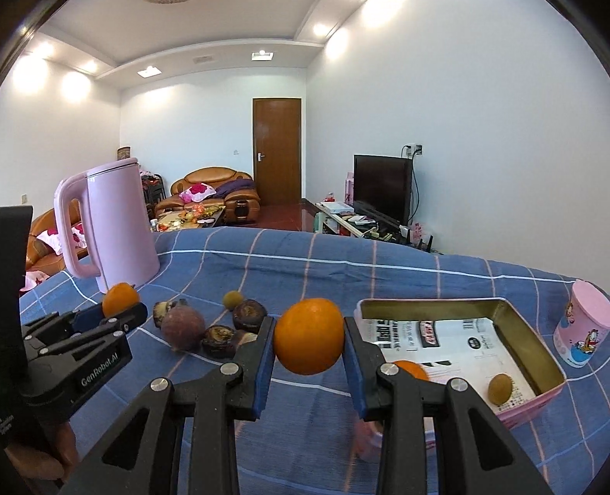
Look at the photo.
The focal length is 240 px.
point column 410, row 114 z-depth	140 centimetres
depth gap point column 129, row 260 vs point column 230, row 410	26 centimetres
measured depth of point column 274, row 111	380 centimetres
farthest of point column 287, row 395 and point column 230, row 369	point column 287, row 395
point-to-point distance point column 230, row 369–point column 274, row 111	454 centimetres
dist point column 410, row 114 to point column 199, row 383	186 centimetres
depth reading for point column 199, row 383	7 centimetres
